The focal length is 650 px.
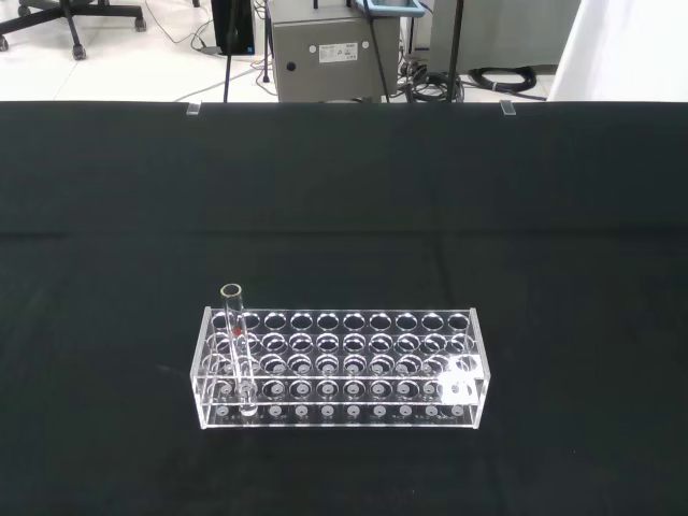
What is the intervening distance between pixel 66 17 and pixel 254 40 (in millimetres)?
809

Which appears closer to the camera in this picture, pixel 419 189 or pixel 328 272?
pixel 328 272

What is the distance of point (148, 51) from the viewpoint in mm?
2806

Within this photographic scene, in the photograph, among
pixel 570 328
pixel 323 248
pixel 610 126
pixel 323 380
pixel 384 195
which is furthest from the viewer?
pixel 610 126

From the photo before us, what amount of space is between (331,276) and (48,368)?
0.994 feet

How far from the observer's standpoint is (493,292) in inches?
28.95

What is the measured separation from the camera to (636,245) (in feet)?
2.644

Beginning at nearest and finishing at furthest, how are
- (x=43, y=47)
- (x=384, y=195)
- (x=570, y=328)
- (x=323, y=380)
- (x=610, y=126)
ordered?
(x=323, y=380), (x=570, y=328), (x=384, y=195), (x=610, y=126), (x=43, y=47)

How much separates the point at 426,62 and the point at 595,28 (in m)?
0.753

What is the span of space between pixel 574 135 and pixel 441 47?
150.7 cm

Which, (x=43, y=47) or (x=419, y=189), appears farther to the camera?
(x=43, y=47)

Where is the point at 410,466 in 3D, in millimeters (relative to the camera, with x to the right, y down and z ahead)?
(54, 178, 566)

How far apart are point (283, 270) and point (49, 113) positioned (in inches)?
20.52

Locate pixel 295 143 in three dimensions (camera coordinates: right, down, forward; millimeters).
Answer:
(-76, -171, 969)

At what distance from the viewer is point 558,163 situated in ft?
3.100

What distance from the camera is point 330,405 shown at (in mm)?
597

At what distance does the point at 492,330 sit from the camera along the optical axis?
691 mm

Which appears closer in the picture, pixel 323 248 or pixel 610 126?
pixel 323 248

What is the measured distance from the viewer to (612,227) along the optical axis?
83.3cm

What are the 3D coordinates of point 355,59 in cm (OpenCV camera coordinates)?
(2.6, -61.9, 203.9)

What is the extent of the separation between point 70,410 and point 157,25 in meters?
2.773

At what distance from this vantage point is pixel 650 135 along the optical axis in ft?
3.315

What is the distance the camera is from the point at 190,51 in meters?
2.829
